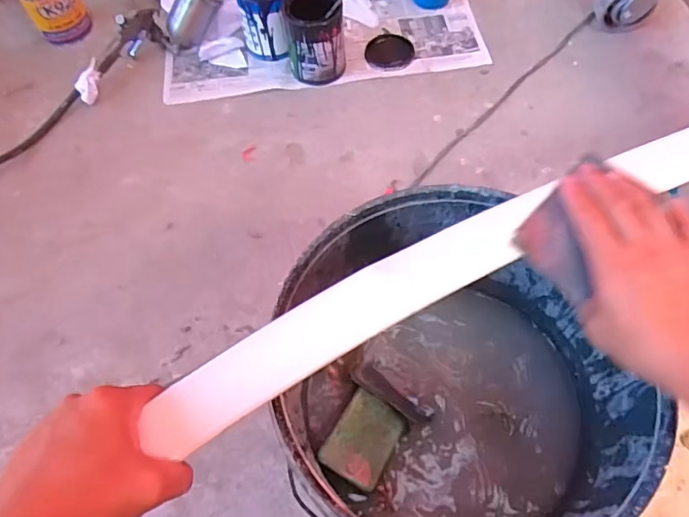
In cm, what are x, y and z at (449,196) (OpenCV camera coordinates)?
(9.6, -5.7, 48.6)

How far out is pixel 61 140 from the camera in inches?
37.77

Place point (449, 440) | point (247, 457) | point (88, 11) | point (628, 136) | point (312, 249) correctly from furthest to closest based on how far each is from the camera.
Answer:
point (88, 11) > point (628, 136) > point (247, 457) > point (449, 440) > point (312, 249)

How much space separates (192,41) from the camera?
1.064 meters

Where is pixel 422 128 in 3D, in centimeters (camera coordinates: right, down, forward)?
(13.5, -22.6, 92.6)

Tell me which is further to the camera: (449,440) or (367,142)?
(367,142)

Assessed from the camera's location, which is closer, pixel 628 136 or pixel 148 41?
pixel 628 136

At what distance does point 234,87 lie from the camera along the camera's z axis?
3.349ft

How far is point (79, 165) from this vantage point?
3.040ft

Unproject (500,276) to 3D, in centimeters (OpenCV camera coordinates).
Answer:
(16.9, 1.9, 57.6)

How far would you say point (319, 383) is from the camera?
1.798ft

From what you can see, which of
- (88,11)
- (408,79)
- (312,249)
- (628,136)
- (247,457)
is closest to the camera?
(312,249)

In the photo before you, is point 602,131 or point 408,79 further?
point 408,79

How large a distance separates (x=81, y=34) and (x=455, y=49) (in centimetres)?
75.8

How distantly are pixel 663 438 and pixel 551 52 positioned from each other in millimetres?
844

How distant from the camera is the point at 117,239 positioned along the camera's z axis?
0.864 meters

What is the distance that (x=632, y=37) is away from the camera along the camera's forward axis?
1030 millimetres

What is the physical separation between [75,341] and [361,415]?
477 millimetres

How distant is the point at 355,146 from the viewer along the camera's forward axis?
2.991ft

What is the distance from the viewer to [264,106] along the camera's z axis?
1.000 m

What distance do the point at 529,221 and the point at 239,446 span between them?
1.547 ft

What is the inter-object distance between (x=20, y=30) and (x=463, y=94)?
3.092ft

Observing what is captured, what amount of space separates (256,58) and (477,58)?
427mm
